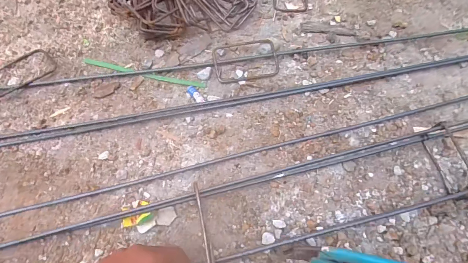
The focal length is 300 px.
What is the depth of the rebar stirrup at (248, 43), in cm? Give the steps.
Edges: (213, 66), (277, 56)
Physical span ≈ 12.0 cm
Span in pixels = √((277 − 213)² + (66 − 56)²) = 65 px
Depth = focal length × physical span / span in pixels = 300 × 12.0 / 65 = 55.4 cm
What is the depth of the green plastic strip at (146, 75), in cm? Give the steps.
Edges: (83, 61), (205, 86)
Physical span ≈ 22.9 cm
Span in pixels = √((205 − 83)² + (86 − 61)²) = 125 px
Depth = focal length × physical span / span in pixels = 300 × 22.9 / 125 = 55.0 cm
